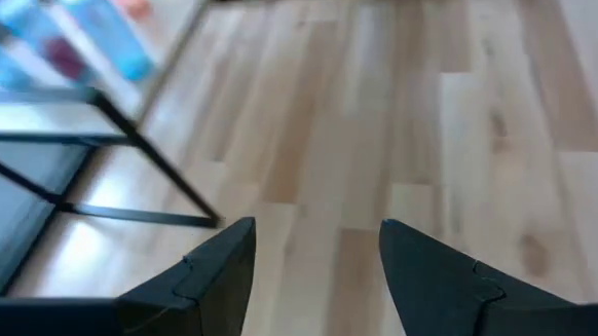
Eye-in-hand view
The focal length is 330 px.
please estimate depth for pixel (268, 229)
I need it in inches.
~12.1 inches.
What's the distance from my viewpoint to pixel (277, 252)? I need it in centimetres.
~29.3 centimetres.
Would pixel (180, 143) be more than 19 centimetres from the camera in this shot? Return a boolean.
True
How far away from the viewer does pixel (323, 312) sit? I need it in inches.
~10.1 inches.
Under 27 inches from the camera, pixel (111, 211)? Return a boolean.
True
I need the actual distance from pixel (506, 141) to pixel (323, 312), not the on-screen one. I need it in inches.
~8.9 inches.
